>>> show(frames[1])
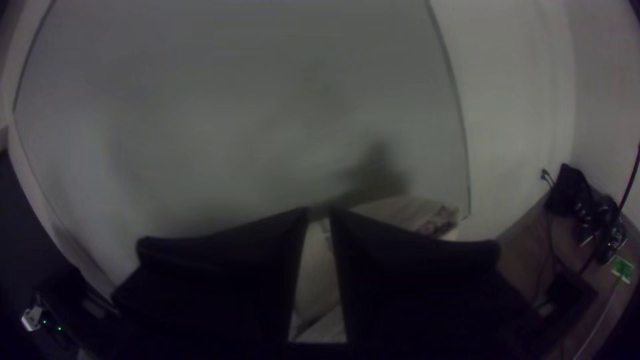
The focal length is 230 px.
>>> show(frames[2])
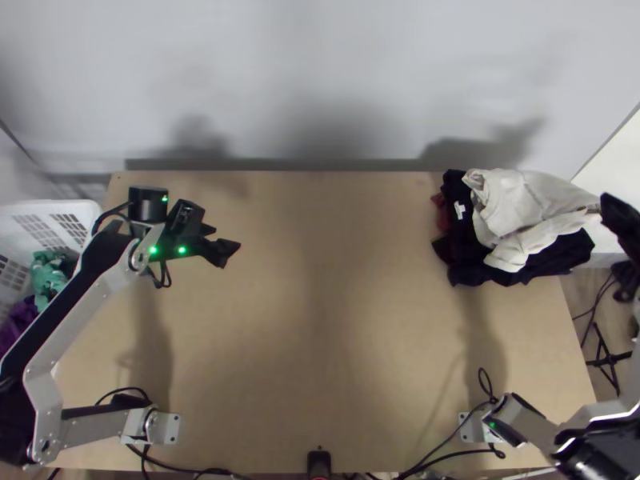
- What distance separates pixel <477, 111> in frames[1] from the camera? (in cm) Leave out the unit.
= 57.2
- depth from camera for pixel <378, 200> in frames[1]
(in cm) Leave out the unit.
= 65.5
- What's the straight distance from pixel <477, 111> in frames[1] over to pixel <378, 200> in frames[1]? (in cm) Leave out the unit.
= 41.4
